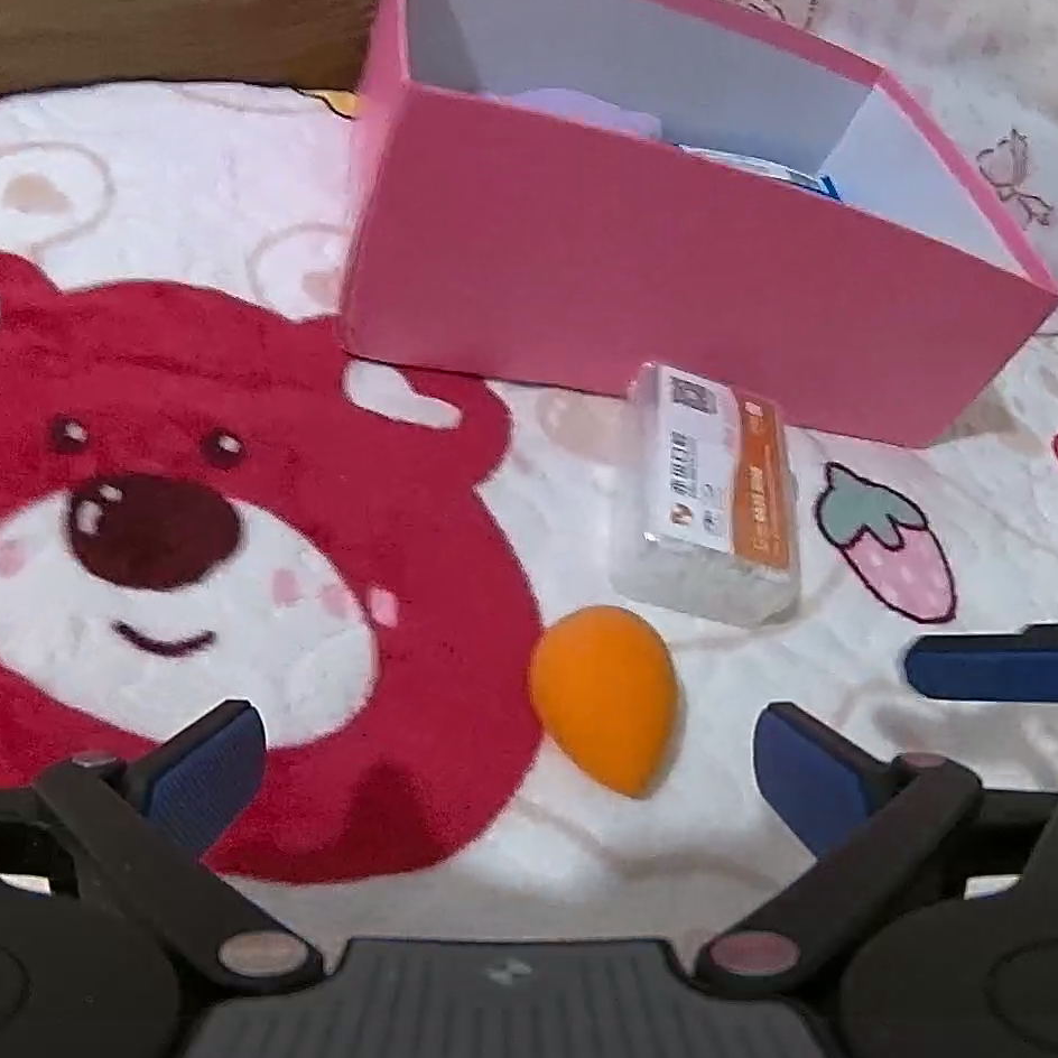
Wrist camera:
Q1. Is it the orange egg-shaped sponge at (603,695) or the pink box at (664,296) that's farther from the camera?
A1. the pink box

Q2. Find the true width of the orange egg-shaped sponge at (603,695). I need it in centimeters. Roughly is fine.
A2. 4 cm

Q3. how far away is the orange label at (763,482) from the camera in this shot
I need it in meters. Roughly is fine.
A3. 0.28 m

